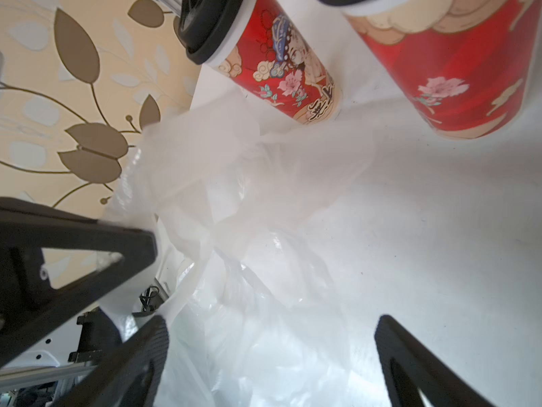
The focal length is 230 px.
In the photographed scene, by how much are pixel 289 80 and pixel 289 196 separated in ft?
0.431

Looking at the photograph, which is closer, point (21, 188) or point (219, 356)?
point (219, 356)

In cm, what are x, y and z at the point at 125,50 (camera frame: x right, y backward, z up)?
(-40.9, -63.0, 40.1)

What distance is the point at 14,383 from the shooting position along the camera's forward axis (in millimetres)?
315

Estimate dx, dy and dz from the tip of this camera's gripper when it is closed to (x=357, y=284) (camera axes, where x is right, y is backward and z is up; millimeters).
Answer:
(83, -124, -23)

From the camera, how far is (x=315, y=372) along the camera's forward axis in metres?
0.231

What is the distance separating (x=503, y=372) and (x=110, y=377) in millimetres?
216

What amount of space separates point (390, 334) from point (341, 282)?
6.19 inches

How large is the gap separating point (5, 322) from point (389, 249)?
255mm

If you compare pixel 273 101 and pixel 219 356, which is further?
pixel 219 356

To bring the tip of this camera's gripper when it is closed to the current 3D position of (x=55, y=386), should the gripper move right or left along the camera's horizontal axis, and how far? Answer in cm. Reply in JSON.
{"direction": "left", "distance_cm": 32.4}

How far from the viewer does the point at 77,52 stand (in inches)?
22.23

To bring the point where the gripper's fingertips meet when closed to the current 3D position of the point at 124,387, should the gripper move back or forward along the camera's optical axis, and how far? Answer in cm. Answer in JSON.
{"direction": "back", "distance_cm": 2.1}

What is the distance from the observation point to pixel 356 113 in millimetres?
260

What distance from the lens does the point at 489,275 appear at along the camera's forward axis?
0.159 m

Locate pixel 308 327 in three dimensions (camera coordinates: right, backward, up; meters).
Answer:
(0.041, -0.246, -0.123)

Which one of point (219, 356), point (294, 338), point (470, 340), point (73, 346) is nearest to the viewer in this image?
point (470, 340)

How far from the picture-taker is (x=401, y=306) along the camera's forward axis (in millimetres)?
192

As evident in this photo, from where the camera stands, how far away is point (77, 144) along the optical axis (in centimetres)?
59.5

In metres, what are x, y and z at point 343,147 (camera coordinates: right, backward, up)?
(0.084, -0.263, 0.061)

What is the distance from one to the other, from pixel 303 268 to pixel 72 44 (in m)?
0.750

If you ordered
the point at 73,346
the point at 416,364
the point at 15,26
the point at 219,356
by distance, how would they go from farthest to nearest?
the point at 15,26
the point at 73,346
the point at 219,356
the point at 416,364

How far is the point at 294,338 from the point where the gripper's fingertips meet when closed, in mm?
185

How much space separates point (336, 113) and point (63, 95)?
0.680m

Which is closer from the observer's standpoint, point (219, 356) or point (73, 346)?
point (219, 356)

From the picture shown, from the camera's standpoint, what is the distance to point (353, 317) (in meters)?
0.216

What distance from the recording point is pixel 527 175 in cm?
15.5
